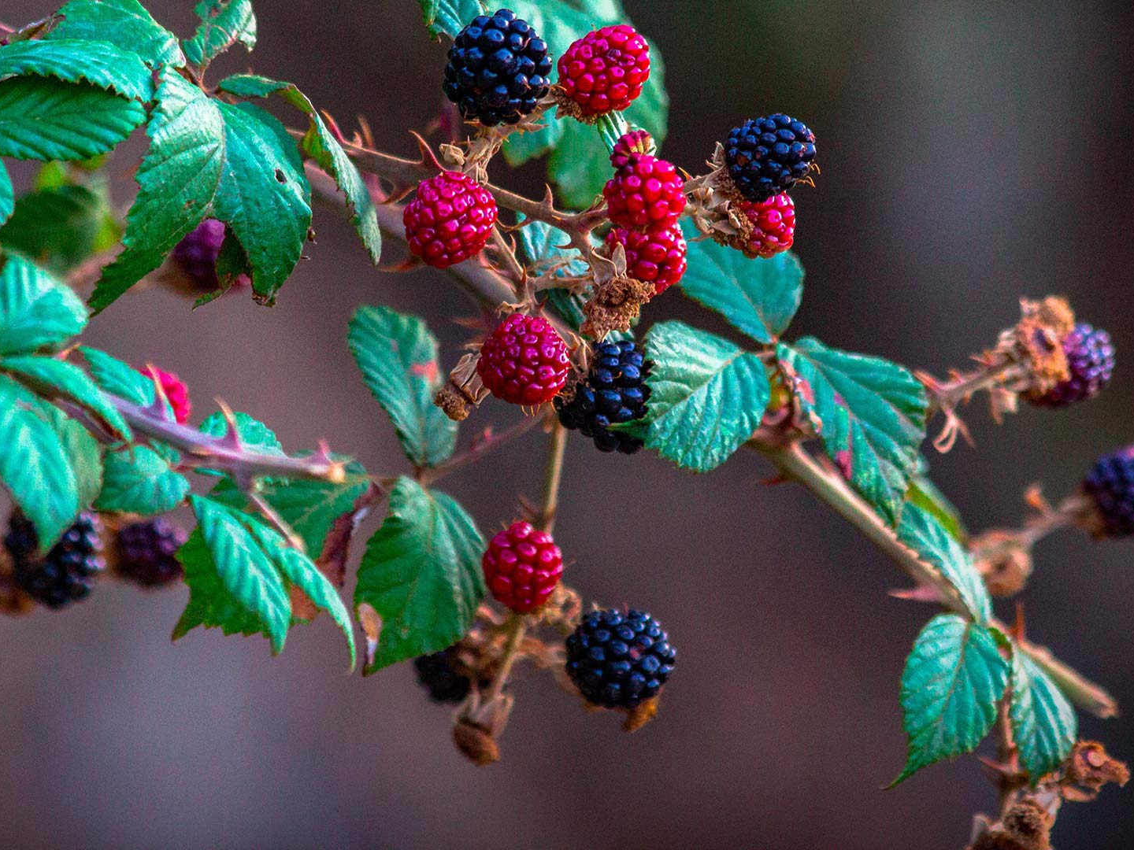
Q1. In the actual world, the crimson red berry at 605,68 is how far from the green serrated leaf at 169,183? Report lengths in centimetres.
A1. Approx. 8.3 cm

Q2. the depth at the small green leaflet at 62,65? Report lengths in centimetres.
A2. Approx. 28.8 cm

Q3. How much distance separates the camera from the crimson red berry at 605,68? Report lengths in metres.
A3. Approx. 0.304 m

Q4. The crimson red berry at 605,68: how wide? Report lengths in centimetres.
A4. Approx. 1.5 cm

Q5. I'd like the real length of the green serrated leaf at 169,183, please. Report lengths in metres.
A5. Approx. 0.045 m

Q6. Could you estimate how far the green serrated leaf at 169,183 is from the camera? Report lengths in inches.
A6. Approx. 11.7 in

